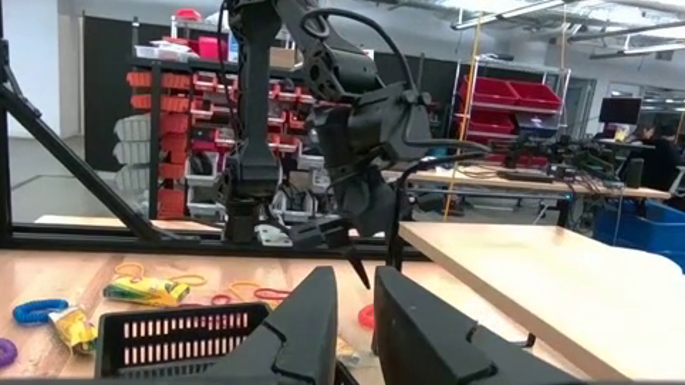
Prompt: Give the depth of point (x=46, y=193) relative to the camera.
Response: Somewhere near 330.9 cm.

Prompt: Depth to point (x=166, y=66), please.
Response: 239.0 cm.

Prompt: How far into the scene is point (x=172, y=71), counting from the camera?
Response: It's about 241.7 cm away.

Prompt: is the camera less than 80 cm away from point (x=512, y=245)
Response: Yes.

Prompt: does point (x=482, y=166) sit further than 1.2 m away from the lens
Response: Yes.

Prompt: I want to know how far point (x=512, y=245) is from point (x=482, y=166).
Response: Close to 243.7 cm.

